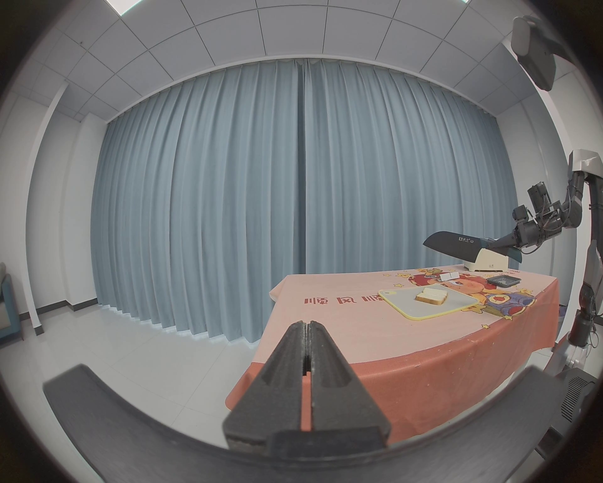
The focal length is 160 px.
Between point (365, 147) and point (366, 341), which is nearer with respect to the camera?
point (366, 341)

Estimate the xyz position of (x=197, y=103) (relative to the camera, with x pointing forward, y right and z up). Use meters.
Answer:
(1.182, -1.057, 1.404)

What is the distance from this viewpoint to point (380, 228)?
3.986ft

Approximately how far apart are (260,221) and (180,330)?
132.2 centimetres

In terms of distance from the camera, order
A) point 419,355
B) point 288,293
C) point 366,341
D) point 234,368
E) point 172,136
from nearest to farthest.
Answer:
point 419,355, point 366,341, point 288,293, point 234,368, point 172,136

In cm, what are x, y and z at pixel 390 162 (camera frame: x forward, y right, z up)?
(120.7, 75.9, 66.2)

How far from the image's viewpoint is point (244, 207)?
1.197 metres

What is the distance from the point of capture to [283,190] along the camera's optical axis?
1.197 m

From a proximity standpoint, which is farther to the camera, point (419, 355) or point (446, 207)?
point (446, 207)

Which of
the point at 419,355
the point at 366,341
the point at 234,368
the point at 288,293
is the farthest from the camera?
the point at 234,368

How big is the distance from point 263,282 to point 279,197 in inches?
25.87

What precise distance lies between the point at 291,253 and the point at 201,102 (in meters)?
1.738

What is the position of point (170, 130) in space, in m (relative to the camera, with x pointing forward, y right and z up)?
(1.186, -1.335, 1.127)

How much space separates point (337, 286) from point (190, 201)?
1337 mm

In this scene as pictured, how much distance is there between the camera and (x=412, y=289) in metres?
0.459

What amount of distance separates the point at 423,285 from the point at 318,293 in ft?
1.241

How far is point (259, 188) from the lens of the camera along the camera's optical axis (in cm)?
121.3

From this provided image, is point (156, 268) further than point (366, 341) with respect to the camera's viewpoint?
Yes

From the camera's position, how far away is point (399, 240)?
1.220 metres

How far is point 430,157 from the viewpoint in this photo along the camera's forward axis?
3.899ft

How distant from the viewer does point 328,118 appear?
1163 mm

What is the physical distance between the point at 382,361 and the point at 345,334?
9.2cm

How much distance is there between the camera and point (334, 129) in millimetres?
1186
